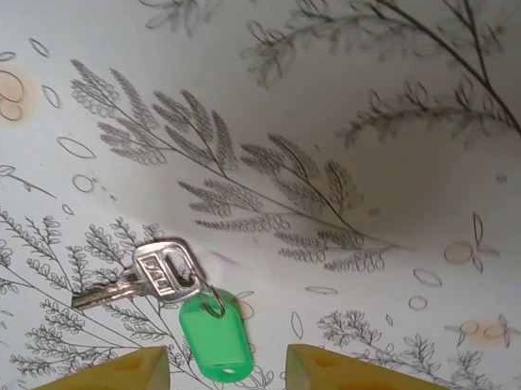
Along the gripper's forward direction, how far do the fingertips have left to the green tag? 4 centimeters.
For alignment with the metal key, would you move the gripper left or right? Left.
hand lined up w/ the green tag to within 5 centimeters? Yes.
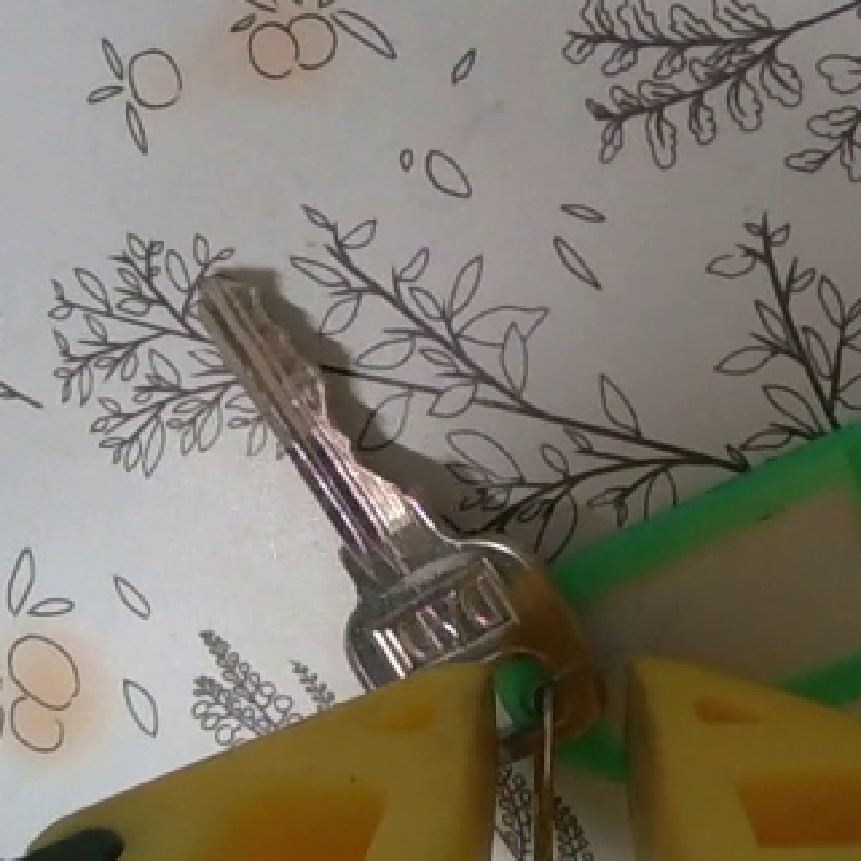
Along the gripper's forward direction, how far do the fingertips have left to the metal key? 1 centimeter.
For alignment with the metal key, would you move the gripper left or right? Left.
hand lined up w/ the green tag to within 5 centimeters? Yes.
